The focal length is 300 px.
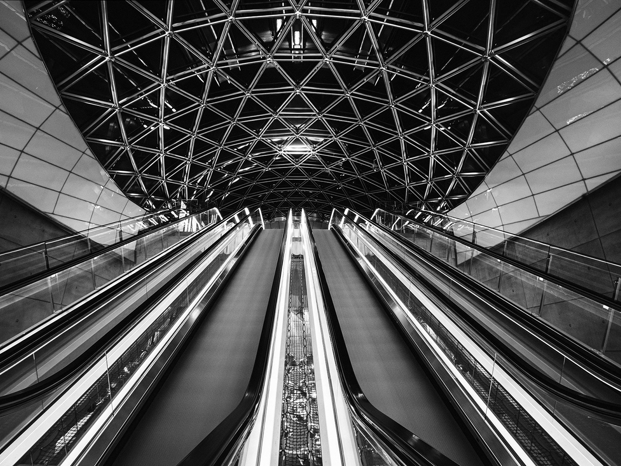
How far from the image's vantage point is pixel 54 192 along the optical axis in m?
17.9

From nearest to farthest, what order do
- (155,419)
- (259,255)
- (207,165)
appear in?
(155,419)
(259,255)
(207,165)

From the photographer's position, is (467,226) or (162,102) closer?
(467,226)

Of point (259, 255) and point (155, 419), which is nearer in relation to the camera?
point (155, 419)

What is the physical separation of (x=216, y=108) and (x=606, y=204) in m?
24.6

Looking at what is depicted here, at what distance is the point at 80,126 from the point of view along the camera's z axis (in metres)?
18.5

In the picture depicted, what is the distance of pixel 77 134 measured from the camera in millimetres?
18244

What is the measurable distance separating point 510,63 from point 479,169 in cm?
951

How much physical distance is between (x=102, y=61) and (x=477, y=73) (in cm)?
2184

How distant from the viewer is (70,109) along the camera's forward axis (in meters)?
17.5

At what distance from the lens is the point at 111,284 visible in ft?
29.5

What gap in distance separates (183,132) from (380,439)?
91.4 ft

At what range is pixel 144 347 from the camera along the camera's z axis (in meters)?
5.31

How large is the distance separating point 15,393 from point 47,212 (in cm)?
1924

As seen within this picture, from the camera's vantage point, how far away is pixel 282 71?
63.4 ft

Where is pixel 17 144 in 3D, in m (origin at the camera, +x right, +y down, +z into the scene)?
(-15.68, -4.72, 15.11)

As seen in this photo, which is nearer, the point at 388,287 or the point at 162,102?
the point at 388,287

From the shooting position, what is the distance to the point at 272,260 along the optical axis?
13.0m

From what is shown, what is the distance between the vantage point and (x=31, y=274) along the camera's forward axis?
29.4 ft

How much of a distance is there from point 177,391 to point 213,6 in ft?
60.5

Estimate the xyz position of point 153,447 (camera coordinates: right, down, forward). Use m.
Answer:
(-2.08, 2.82, 3.81)

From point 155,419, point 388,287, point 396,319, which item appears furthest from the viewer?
point 388,287

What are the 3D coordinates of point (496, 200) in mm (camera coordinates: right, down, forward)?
(14420, -2571, 23776)
